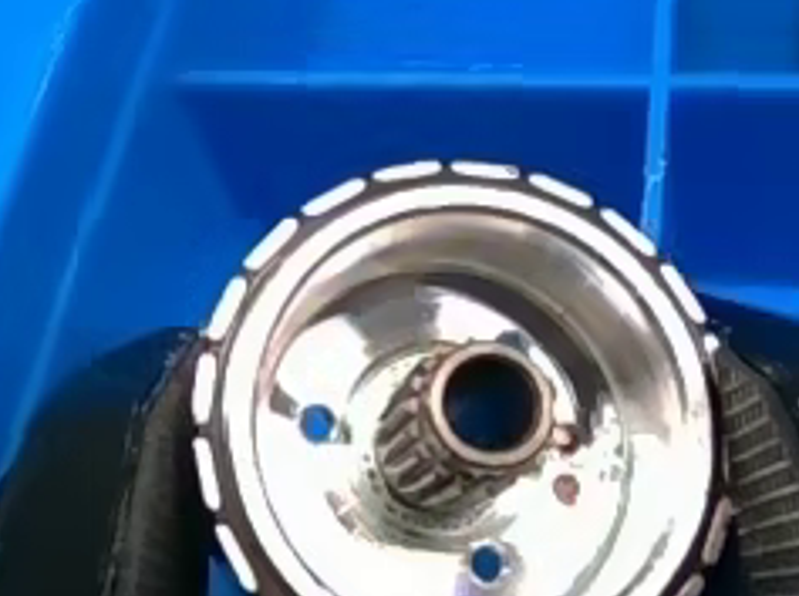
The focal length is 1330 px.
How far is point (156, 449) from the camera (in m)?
0.089
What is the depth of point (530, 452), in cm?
8.9
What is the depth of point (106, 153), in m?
0.129
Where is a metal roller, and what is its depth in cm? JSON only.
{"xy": [453, 375], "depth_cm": 9.3}
